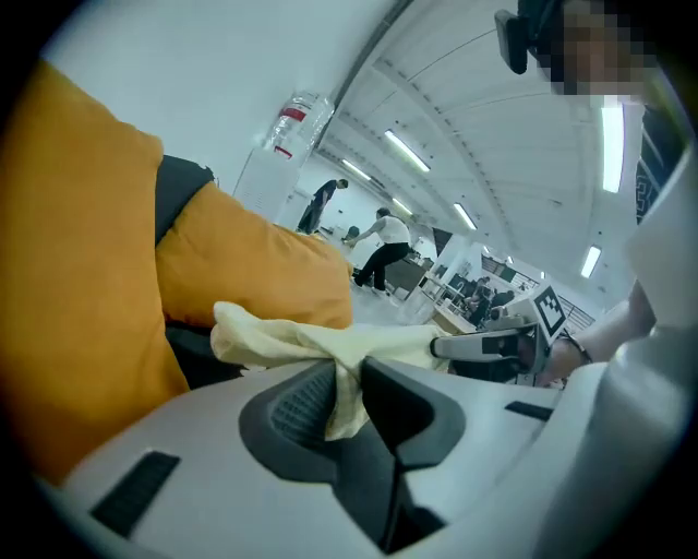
Between point (329, 296) and point (334, 356), the one that lies farther from the camera is point (329, 296).
The distance from the camera to point (384, 305) is 236.3 centimetres.
The nearer to the camera, of point (347, 285) and point (230, 271), is point (230, 271).
